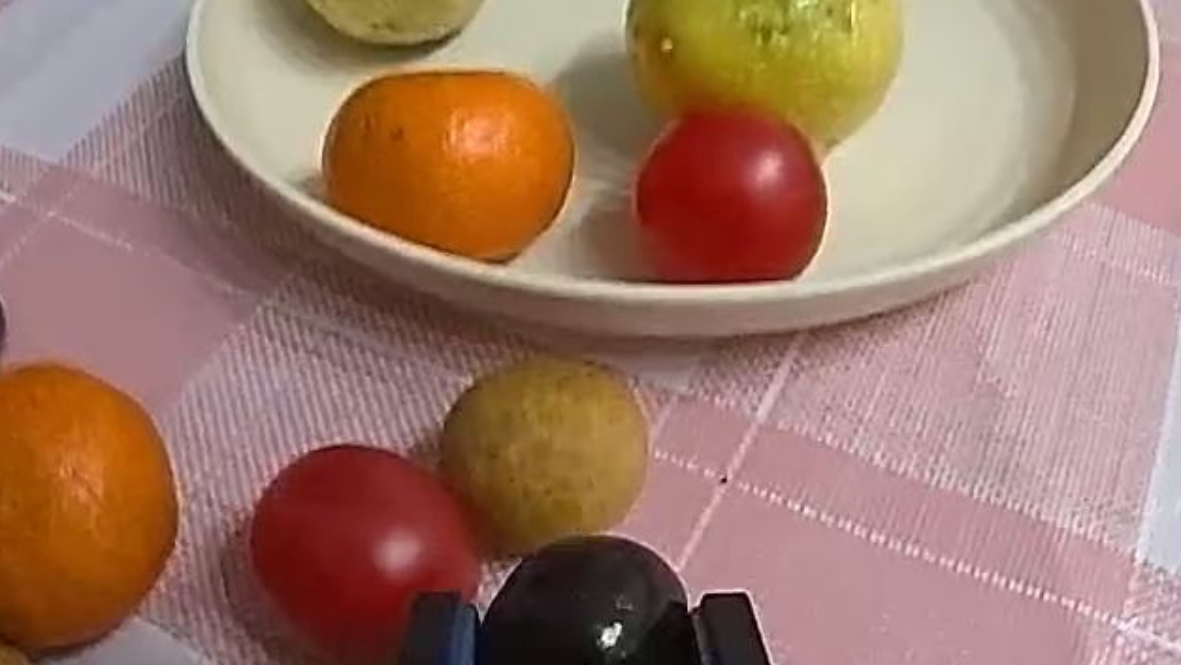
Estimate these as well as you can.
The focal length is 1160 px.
Once the image is turned upside down by a half-turn rotation, is the tangerine at x=452, y=164 on the right or left of the green-yellow fruit at x=763, y=23?
Right.

If a laser dot intended for the red tomato at x=358, y=551 fell on the longan, would the dot be off to the left or right of where it should be?
Right.

Of the longan or the red tomato at x=358, y=551, which one would someone be wrong to call the one on the right in this photo?
The red tomato.

To list the green-yellow fruit at x=763, y=23 after the dark plum when naming things across the image from one edge to the other, which edge, left or right, do you begin at?
Left.

If the camera may only move in a straight line, which of the green-yellow fruit at x=763, y=23 or the dark plum is the longer trip to bump?
The green-yellow fruit.

Reading the image line by line, starting at the top like a page of text, which of the green-yellow fruit at x=763, y=23 or the dark plum comes earlier?
The green-yellow fruit.

